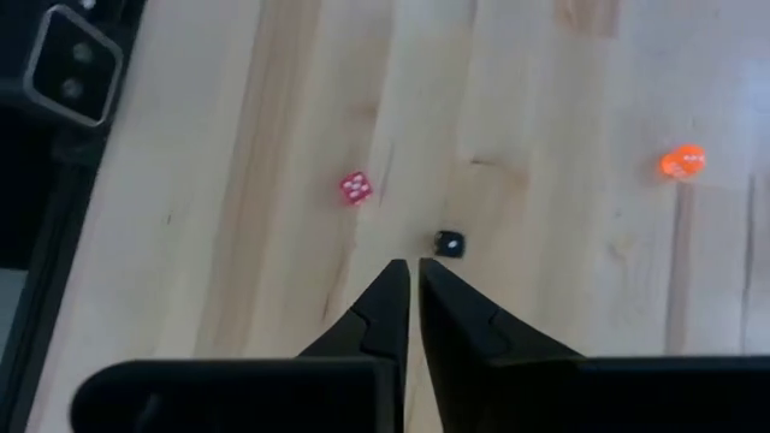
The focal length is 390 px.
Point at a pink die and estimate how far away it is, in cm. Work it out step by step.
Position in the image: (355, 188)
Endpoints: (350, 173), (360, 201)
Span in pixels = √((360 − 350)² + (201 − 173)²) = 30 px
Physical span ≈ 1.5 cm
Distance from the camera = focal length × physical span ÷ span in pixels = 390 × 1.5 ÷ 30 = 19.5 cm
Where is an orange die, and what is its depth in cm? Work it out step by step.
Position in the image: (680, 162)
Endpoints: (681, 144), (681, 179)
Span in pixels = 179 − 144 = 35 px
Physical span ≈ 2.0 cm
Distance from the camera = focal length × physical span ÷ span in pixels = 390 × 2.0 ÷ 35 = 22.3 cm
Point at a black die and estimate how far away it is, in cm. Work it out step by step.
Position in the image: (449, 244)
Endpoints: (434, 242), (464, 246)
Span in pixels = √((464 − 434)² + (246 − 242)²) = 30 px
Physical span ≈ 1.5 cm
Distance from the camera = focal length × physical span ÷ span in pixels = 390 × 1.5 ÷ 30 = 19.5 cm
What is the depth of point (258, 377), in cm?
3.5
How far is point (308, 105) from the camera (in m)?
0.219
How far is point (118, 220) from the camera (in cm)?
20.7
